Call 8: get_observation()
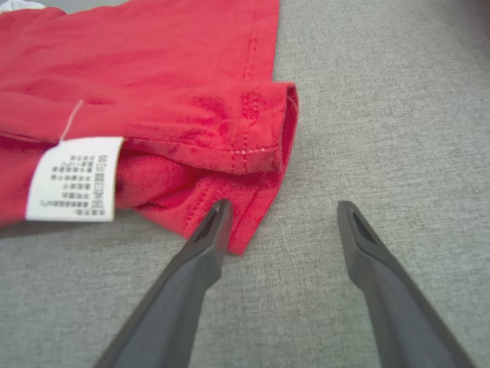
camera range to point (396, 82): 14 cm
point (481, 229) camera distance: 9 cm
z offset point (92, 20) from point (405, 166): 12 cm
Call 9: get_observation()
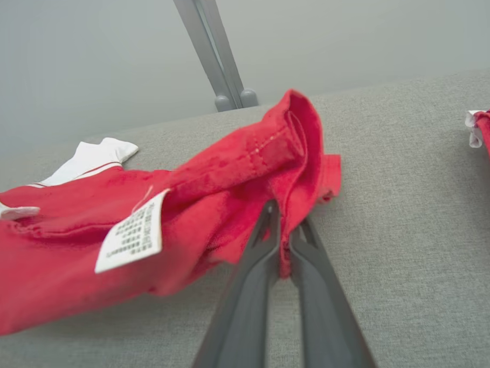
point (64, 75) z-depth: 69 cm
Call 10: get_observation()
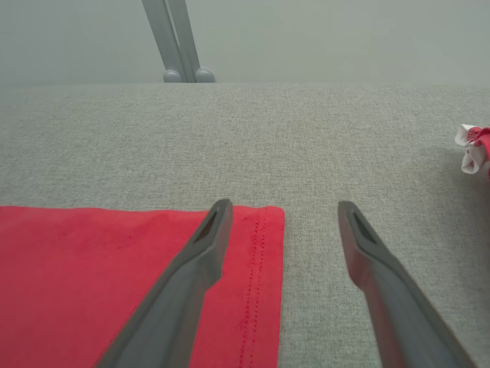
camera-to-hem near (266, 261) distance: 15 cm
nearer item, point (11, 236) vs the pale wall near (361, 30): point (11, 236)
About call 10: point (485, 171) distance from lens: 19 cm
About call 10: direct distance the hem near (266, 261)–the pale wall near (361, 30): 53 cm
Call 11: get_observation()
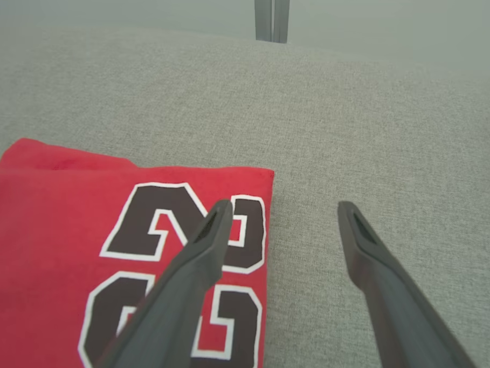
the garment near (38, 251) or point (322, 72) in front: the garment near (38, 251)
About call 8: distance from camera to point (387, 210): 10 cm
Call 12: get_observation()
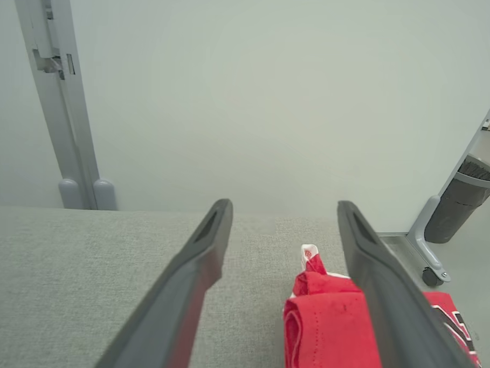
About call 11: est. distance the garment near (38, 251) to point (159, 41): 31 cm
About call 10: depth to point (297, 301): 14 cm
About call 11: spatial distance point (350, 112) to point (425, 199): 10 cm
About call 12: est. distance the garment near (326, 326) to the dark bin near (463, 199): 93 cm
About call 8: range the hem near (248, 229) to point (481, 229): 9 cm
